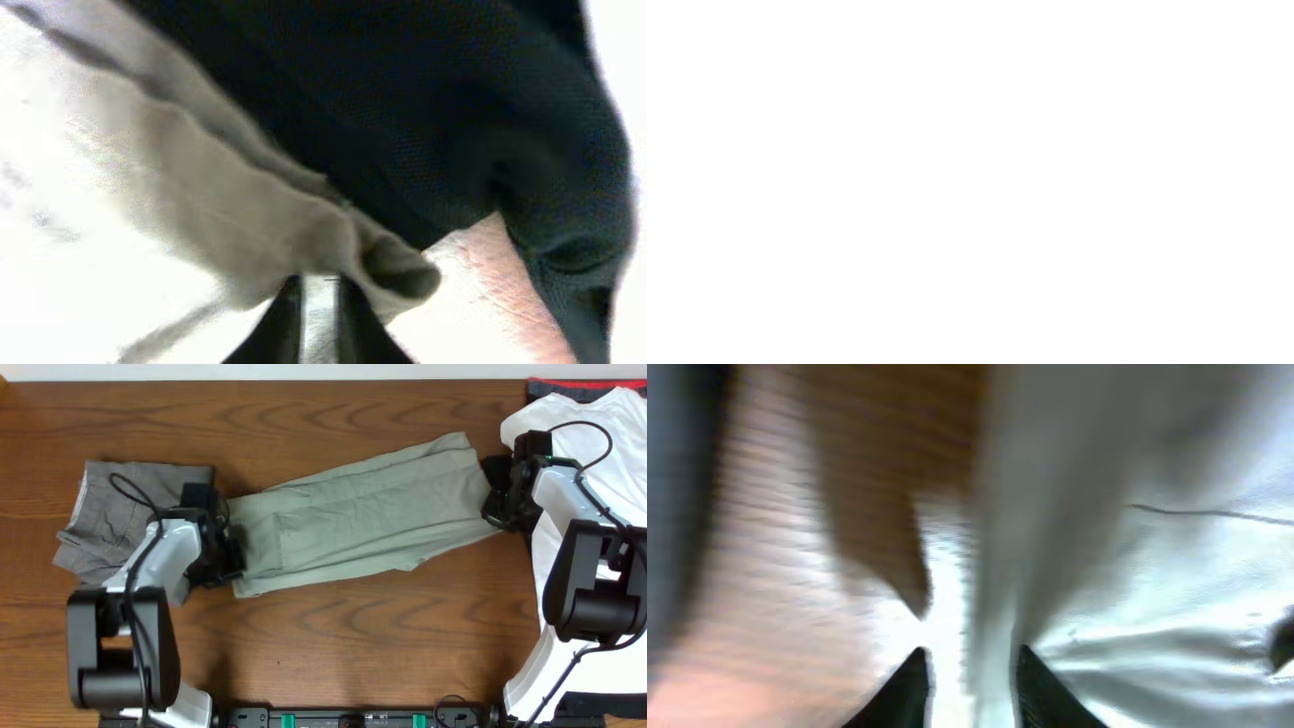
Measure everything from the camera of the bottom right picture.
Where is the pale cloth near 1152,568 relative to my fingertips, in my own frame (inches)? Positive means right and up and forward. [+2.4, +0.7, +1.0]
